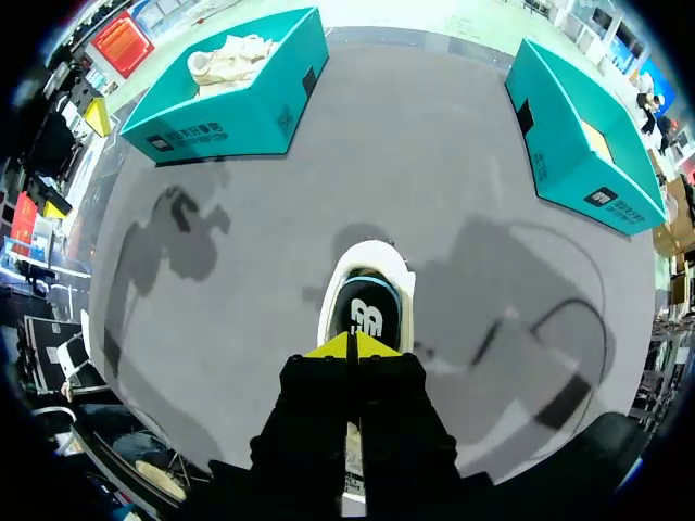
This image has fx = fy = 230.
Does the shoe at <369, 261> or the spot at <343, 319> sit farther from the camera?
spot at <343, 319>
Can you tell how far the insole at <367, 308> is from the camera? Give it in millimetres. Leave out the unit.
181
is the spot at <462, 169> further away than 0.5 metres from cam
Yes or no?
no
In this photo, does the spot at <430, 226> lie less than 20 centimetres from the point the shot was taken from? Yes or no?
no
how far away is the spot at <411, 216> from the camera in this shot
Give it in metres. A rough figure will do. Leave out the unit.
0.28
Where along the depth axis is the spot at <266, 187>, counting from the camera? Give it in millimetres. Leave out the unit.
313
